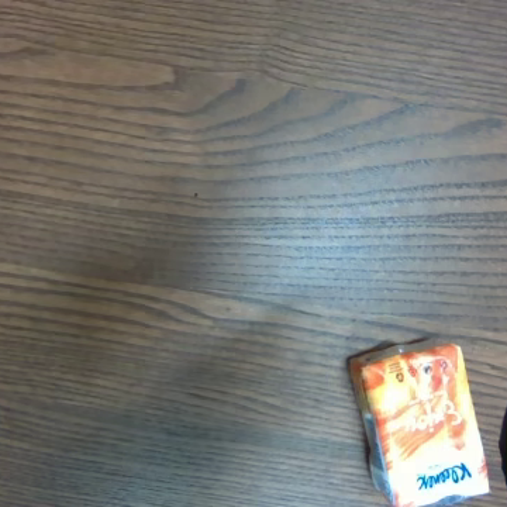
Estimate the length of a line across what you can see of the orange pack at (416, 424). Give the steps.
Actual size ≈ 5.2 cm
Opposite edges: (368, 435), (474, 413)
Size in pixels = √((474 − 368)² + (435 − 413)²) = 108 px
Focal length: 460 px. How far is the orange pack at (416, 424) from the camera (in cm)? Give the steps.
Distance = focal length × actual size ÷ size in pixels = 460 × 5.2 ÷ 108 = 22.1 cm
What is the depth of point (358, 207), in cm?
25.4
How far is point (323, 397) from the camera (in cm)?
25.1
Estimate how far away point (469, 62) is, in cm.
25.6
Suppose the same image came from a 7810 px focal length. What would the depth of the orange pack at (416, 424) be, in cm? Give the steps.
Distance = focal length × actual size ÷ size in pixels = 7810 × 5.2 ÷ 108 = 376.0 cm
